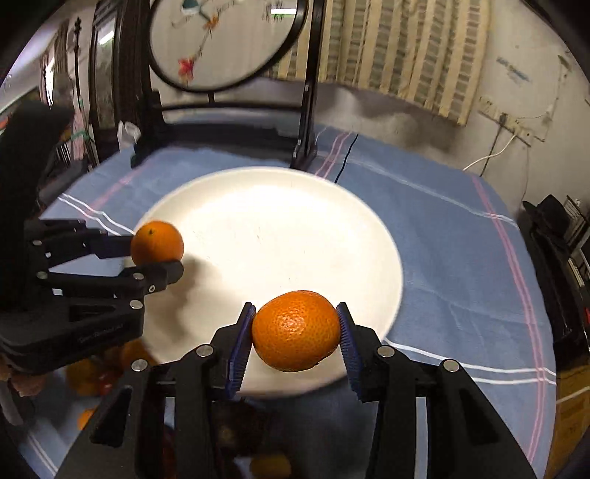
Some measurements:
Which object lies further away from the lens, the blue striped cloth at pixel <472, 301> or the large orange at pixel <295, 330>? The blue striped cloth is further away.
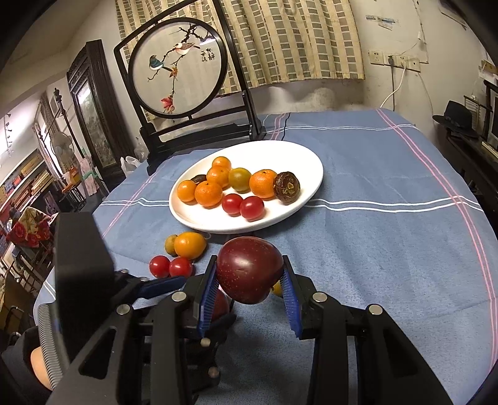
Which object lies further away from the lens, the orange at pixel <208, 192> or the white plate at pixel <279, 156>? The white plate is further away.
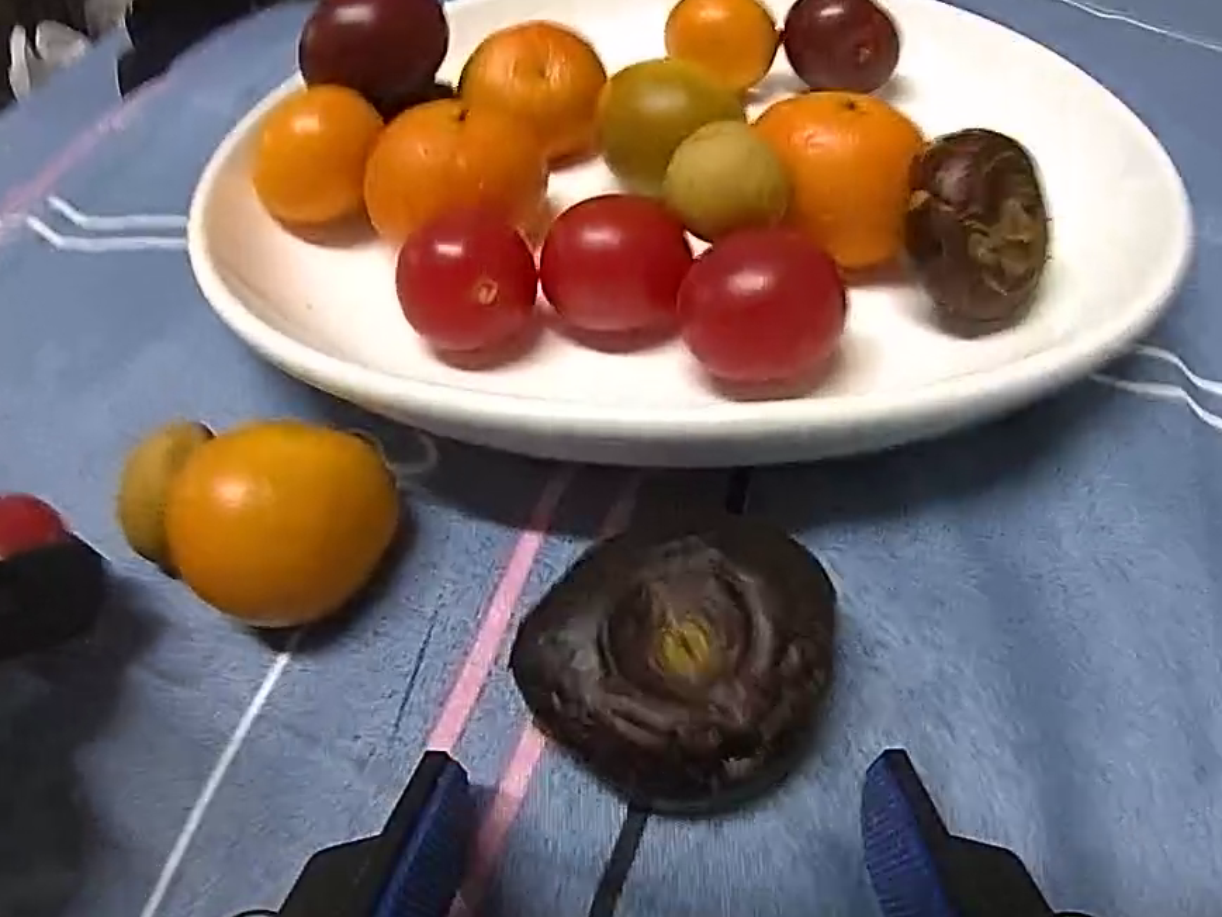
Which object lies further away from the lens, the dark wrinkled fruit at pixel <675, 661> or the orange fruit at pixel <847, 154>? The orange fruit is further away.
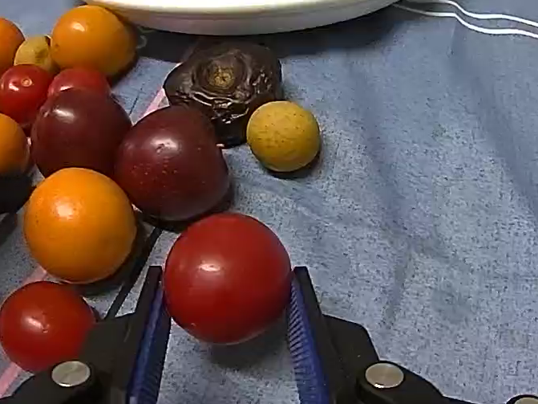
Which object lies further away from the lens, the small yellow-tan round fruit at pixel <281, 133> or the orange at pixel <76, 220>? The small yellow-tan round fruit is further away.
